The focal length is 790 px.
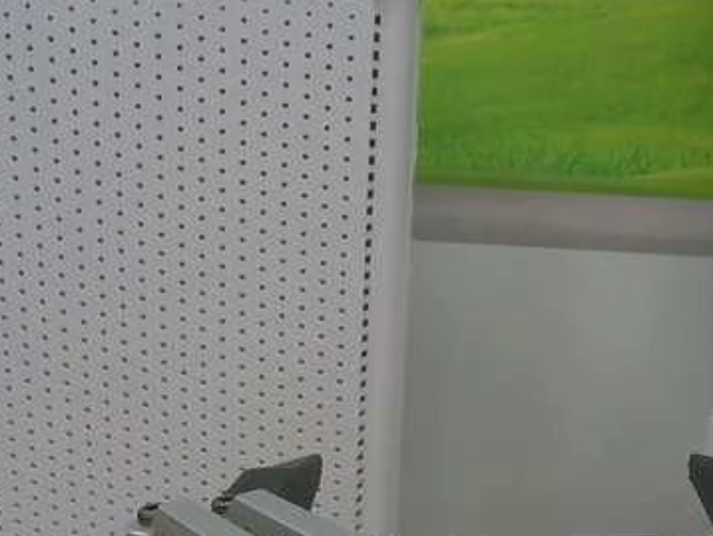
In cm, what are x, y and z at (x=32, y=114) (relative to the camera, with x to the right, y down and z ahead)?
(-25.8, -12.3, 67.7)

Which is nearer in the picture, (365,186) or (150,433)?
(365,186)

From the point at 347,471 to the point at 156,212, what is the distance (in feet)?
0.914

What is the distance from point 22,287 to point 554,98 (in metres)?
0.753

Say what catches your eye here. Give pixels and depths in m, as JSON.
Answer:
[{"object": "white perforated appliance", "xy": [86, 297], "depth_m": 0.703}]

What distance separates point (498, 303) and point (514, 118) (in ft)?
0.923

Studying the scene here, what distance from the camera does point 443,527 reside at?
1280 mm

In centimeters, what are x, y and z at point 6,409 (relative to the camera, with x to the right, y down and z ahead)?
(-30.4, 12.5, 73.3)

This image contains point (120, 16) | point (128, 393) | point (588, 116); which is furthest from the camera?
point (588, 116)

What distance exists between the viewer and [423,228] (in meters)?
1.183

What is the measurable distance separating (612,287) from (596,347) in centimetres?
9.9

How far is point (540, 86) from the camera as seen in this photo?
1123 mm

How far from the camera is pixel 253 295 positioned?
68.5 centimetres

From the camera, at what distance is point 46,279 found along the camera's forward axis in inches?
27.72

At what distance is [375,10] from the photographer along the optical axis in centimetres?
63.1

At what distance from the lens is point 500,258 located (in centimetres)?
118.0

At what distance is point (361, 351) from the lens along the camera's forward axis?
0.687 m

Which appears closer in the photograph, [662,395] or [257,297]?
[257,297]
